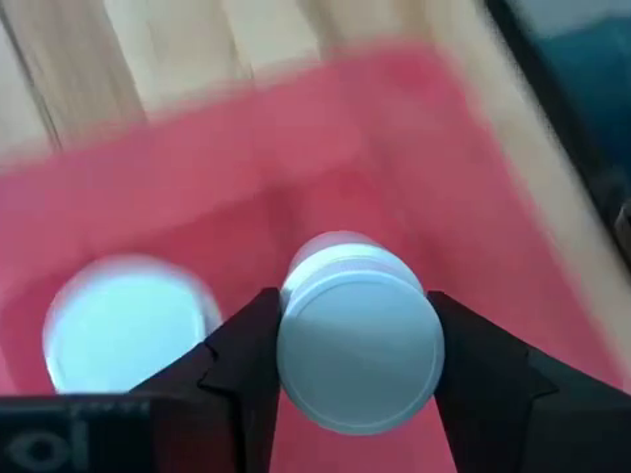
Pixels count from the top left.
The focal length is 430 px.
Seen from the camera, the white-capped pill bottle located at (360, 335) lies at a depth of 9.0 centimeters.
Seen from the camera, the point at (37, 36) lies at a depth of 19.2 centimeters.
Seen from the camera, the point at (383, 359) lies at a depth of 9.0 centimeters.
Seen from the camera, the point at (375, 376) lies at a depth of 9.0 centimeters.
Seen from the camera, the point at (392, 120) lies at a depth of 20.6 centimeters.
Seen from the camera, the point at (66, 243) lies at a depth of 17.2 centimeters.
